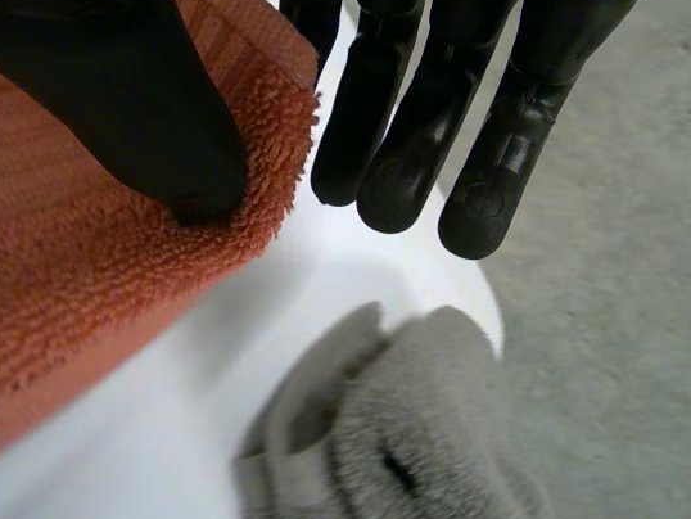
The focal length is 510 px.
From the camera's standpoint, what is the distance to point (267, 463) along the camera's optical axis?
0.607 ft

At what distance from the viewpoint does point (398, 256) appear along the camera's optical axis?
0.399 metres

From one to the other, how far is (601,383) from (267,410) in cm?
49.0

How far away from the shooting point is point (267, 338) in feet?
0.785

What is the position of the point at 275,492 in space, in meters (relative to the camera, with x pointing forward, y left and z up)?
(0.170, 0.024, -0.078)

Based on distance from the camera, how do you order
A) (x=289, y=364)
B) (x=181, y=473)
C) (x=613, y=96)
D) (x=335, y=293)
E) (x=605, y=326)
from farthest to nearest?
(x=605, y=326) > (x=613, y=96) > (x=335, y=293) > (x=289, y=364) > (x=181, y=473)

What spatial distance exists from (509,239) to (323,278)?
32.8 centimetres

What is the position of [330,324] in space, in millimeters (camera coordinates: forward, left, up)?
(287, 9, -36)

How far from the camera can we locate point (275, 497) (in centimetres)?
17.1

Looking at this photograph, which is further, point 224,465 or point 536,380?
point 536,380

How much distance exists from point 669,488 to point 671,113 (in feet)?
1.396

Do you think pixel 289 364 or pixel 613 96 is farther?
pixel 613 96

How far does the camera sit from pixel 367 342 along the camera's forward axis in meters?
0.296

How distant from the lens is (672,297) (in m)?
0.524

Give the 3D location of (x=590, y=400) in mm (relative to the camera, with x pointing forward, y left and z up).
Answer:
(598, -280, -161)

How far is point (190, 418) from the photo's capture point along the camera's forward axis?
0.621 ft

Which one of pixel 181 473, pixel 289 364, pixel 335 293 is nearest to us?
pixel 181 473

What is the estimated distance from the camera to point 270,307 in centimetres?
24.9

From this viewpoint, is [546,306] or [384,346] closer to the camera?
[384,346]

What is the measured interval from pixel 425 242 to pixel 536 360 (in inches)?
9.60

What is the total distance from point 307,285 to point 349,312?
0.041m

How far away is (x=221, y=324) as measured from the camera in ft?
0.716

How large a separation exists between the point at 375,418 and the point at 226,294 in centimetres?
9.2
